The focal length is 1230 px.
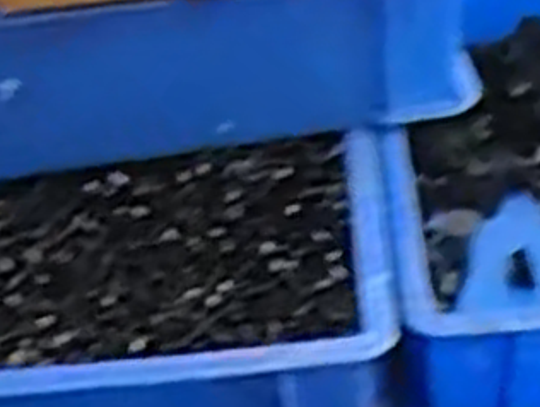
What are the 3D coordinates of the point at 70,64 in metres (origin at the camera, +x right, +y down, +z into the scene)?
(-0.077, -0.054, 0.486)

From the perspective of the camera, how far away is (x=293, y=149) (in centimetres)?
52.6

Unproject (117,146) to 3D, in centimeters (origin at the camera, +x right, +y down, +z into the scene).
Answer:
(-6.4, -2.4, 52.5)

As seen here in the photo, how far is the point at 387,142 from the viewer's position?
0.522m

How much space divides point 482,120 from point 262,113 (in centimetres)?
15.3

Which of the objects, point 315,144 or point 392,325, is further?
point 315,144

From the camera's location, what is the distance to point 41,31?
470 mm

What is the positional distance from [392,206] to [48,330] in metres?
0.143

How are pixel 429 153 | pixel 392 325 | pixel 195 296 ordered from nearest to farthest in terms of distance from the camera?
pixel 392 325 → pixel 195 296 → pixel 429 153

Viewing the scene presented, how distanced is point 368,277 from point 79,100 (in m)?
0.139

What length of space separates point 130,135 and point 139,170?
16 mm

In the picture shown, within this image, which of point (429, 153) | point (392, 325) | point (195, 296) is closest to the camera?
point (392, 325)

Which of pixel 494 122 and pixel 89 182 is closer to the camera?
pixel 89 182

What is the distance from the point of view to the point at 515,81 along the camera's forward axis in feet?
2.085

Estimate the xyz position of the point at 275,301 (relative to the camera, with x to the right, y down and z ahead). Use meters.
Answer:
(0.002, 0.038, 0.482)

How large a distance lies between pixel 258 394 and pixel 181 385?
0.028 m

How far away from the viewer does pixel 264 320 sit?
0.473m

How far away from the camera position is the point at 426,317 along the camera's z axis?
17.41 inches

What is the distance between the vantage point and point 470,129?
62.1 cm

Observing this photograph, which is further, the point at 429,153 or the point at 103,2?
the point at 429,153

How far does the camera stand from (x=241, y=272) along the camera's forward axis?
19.83 inches

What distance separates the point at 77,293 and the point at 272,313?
0.275ft

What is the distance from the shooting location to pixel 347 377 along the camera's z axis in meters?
0.449
